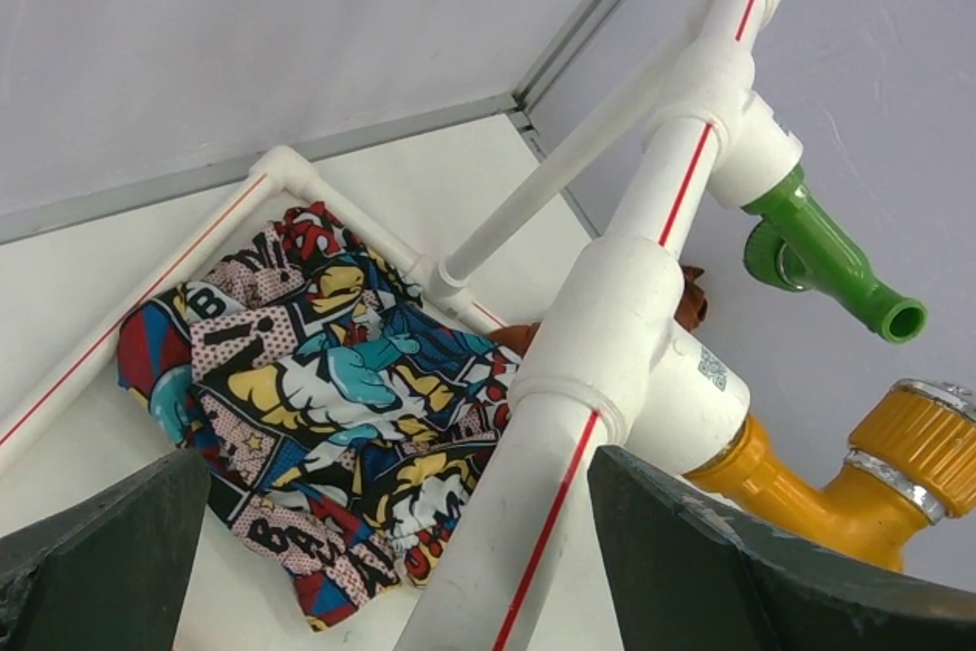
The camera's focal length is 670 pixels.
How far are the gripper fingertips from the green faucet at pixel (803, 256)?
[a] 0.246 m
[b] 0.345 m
a

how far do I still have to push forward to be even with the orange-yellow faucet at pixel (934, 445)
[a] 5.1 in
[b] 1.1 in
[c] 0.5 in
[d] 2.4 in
b

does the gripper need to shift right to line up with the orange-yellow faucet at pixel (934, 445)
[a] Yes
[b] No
a

